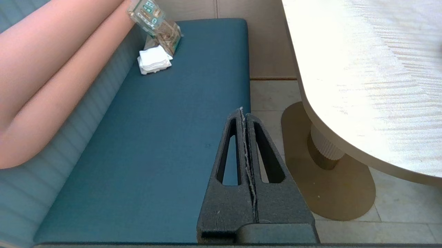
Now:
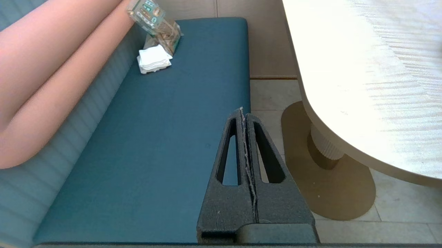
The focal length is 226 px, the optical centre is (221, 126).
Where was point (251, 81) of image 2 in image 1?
[251, 82]
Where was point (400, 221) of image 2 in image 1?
[400, 222]
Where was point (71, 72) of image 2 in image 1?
[72, 73]
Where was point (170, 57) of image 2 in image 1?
[171, 57]
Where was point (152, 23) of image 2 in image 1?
[153, 24]
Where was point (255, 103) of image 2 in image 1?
[255, 104]
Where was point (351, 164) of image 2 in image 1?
[350, 164]
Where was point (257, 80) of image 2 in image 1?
[257, 81]
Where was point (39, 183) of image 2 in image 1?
[40, 183]
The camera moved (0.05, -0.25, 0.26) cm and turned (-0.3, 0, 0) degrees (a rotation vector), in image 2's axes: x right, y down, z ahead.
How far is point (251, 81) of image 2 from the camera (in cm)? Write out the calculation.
In image 1: (251, 82)
Lens distortion: small
Corrected for the turn = (251, 82) rotated by (0.3, 0, 0) degrees = (251, 81)
Parallax in x = 251 - 251 = 0 px, too small to triangulate
Estimated depth ≈ 167.7 cm
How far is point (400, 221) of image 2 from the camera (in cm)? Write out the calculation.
In image 1: (400, 222)
Lens distortion: small
Corrected for the turn = (400, 222) rotated by (0.3, 0, 0) degrees = (400, 221)
Parallax in x = 400 - 400 = 0 px, too small to triangulate
Estimated depth ≈ 94.8 cm
